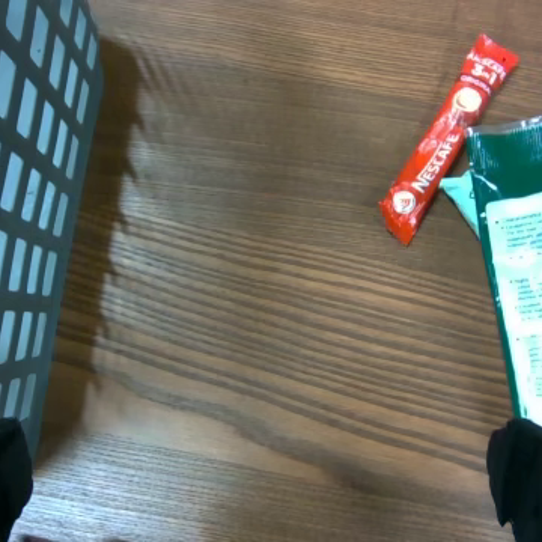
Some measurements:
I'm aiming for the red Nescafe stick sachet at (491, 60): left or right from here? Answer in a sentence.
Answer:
With respect to the fingers, the red Nescafe stick sachet at (491, 60) is located on the right.
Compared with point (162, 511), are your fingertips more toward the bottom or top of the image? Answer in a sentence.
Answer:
The fingertips are nearer the top of the image than point (162, 511).
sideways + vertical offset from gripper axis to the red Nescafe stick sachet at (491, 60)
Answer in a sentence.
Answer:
To center the red Nescafe stick sachet at (491, 60) on the tool axis, the gripper moves 15.5 cm right and 5.5 cm up.
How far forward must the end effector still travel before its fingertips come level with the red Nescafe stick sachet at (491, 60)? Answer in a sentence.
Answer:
In the pointing direction, the distance still to close between the jaws and the red Nescafe stick sachet at (491, 60) is 29.4 cm.
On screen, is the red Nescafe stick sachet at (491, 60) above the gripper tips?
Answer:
Yes.
